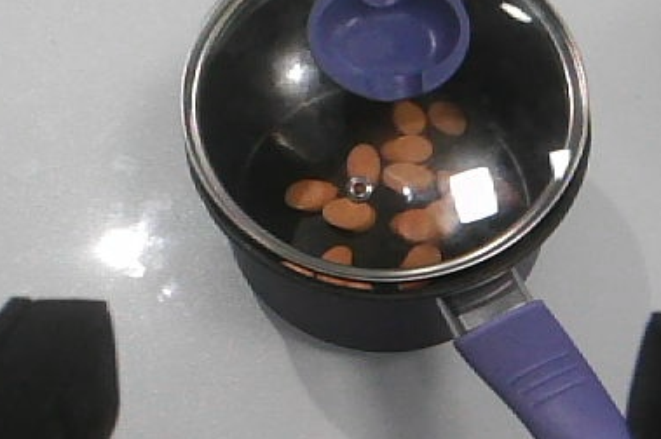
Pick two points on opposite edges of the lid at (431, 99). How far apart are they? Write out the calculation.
Actual span ~ 16.8 cm
Edges: (186, 140), (582, 74)
Apparent span = sqrt((582 - 186)**2 + (140 - 74)**2) = 401 px
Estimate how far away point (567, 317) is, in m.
0.406
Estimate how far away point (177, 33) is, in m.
0.499
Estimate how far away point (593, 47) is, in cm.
48.8
